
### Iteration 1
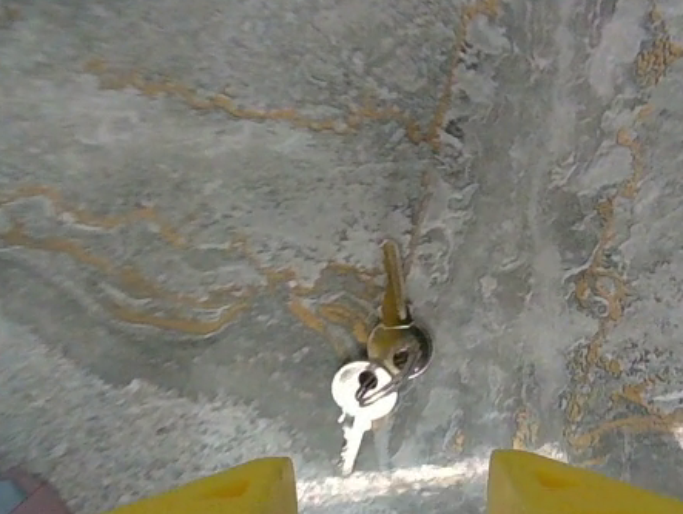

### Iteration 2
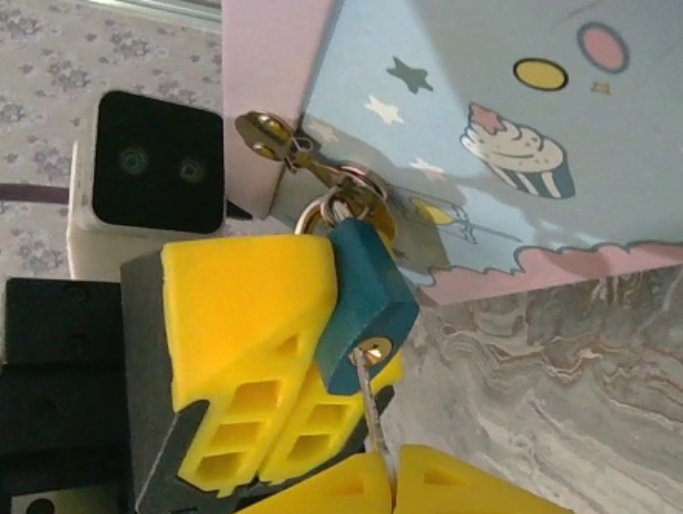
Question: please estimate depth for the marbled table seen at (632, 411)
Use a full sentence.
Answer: The camera sees the marbled table seen at (632, 411) at a depth of 178 mm.

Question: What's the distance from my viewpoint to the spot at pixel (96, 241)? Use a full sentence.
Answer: The spot at pixel (96, 241) has a depth from the camera of 175 mm.

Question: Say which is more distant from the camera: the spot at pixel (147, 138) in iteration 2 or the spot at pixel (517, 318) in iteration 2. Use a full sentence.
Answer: For the spot at pixel (147, 138) in iteration 2 versus the spot at pixel (517, 318) in iteration 2, the deeper object is the spot at pixel (517, 318) in iteration 2.

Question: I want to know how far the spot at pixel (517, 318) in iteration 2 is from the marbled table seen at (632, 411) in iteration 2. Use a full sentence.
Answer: In the real scene, the spot at pixel (517, 318) in iteration 2 and the marbled table seen at (632, 411) in iteration 2 are separated by 74 mm, point to point.

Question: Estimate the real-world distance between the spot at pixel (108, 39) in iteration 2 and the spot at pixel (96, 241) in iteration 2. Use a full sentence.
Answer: The spot at pixel (108, 39) in iteration 2 and the spot at pixel (96, 241) in iteration 2 sit about 705 mm from each other.

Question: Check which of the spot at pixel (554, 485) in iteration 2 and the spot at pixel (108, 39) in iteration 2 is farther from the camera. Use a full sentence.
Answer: As for the spot at pixel (554, 485) in iteration 2 and the spot at pixel (108, 39) in iteration 2, the farther away is the spot at pixel (108, 39) in iteration 2.

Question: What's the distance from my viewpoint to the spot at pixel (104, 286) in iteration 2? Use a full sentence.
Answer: From the lens, the spot at pixel (104, 286) in iteration 2 is about 161 mm away.

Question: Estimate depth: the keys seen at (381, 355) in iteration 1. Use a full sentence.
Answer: Judging by eye, the keys seen at (381, 355) in iteration 1 is 130 mm from the camera.

